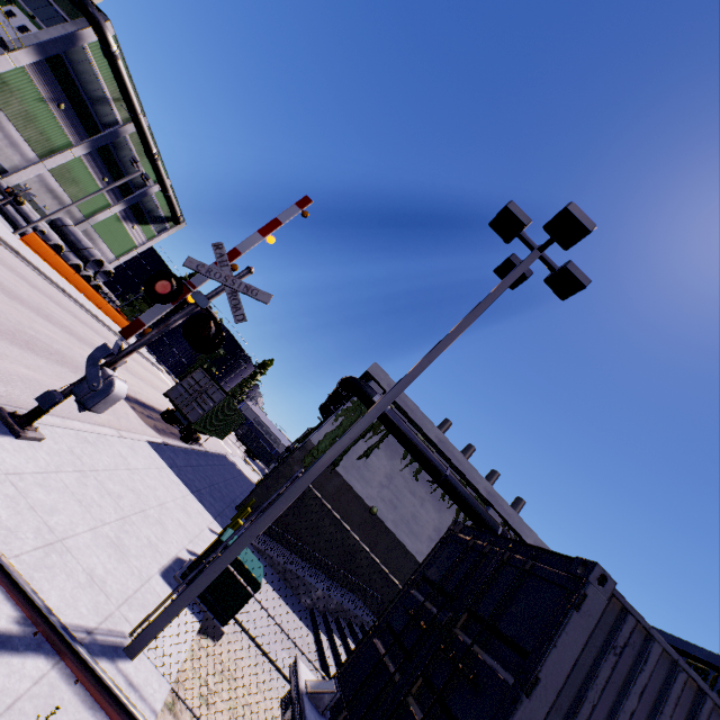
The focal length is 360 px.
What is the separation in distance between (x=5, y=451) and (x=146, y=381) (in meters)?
25.2

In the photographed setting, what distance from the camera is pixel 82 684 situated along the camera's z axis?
3699mm

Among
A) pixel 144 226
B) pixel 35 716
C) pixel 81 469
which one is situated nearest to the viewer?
pixel 35 716

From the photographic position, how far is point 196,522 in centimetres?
1093

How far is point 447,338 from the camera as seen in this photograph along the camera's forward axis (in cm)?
675

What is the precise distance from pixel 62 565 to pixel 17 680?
1789 millimetres

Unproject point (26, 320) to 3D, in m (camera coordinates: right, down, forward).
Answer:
(-12.07, -1.45, 13.03)

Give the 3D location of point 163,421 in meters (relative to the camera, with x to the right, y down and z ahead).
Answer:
(-11.59, 3.62, 21.25)

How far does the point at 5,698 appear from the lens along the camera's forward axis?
3.01m

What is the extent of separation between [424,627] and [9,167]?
44.0 m

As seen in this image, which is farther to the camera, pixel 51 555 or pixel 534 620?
pixel 51 555

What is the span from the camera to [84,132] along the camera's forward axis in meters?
32.0

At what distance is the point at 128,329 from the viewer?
7.23 m

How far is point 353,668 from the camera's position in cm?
431

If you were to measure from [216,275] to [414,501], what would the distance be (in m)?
17.1

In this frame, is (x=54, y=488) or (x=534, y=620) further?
(x=54, y=488)

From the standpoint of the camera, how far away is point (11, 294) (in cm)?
1401

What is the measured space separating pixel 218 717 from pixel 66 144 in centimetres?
4305

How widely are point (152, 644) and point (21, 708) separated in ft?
7.46

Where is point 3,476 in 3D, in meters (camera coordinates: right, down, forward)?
(-5.04, 1.65, 5.10)

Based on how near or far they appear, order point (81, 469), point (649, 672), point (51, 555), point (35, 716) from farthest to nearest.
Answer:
point (81, 469), point (51, 555), point (35, 716), point (649, 672)

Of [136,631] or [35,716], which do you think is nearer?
[35,716]

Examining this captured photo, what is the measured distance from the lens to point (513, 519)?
2033 centimetres
